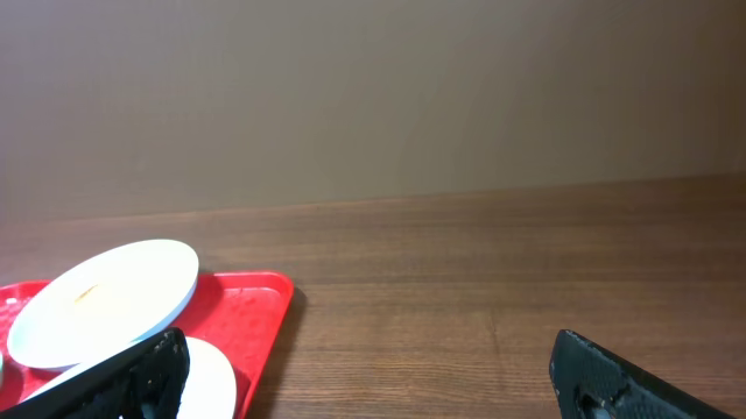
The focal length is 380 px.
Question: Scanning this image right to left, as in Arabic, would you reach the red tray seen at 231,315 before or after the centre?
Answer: after

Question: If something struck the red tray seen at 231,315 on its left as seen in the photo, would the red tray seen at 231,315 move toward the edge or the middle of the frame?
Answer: the middle

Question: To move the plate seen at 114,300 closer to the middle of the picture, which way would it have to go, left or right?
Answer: right

